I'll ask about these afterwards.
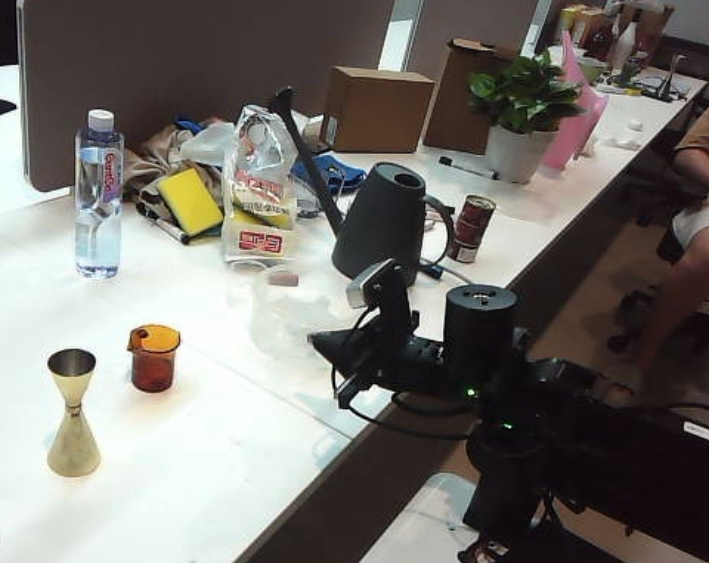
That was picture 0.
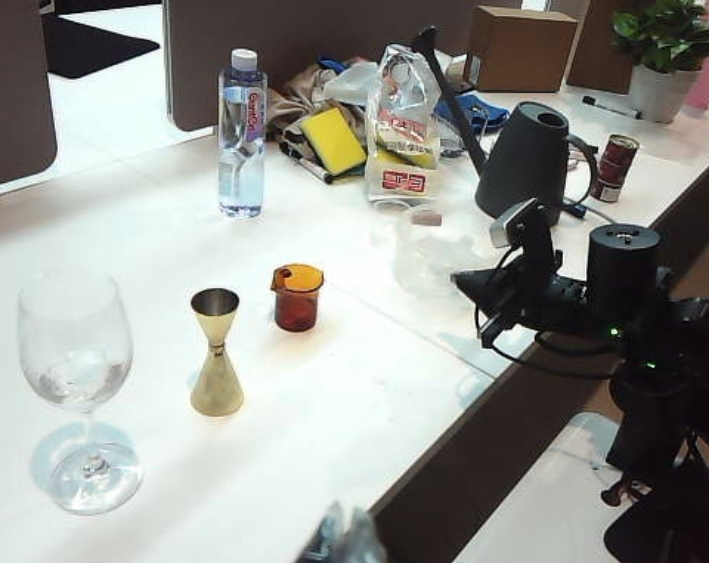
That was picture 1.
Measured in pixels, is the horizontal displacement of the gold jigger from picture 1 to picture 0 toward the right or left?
left
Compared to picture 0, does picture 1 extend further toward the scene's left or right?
left
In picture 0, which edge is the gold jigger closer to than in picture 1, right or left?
left
